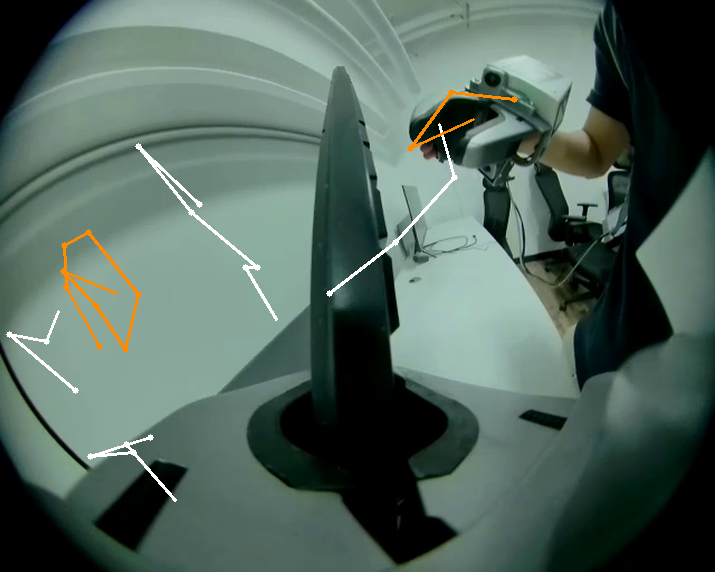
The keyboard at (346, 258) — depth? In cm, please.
Roughly 8 centimeters
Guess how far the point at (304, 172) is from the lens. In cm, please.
Roughly 79 centimeters
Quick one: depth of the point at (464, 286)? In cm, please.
Roughly 60 centimeters
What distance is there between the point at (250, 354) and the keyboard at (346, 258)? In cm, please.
Roughly 54 centimeters
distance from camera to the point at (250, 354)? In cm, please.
Roughly 45 centimeters
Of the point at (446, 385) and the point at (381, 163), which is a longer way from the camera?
The point at (381, 163)
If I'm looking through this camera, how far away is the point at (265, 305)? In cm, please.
Roughly 53 centimeters
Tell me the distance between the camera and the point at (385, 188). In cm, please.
Roughly 120 centimeters
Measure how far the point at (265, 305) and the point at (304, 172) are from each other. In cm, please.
Roughly 73 centimeters
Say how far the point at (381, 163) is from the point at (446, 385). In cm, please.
Roughly 157 centimeters
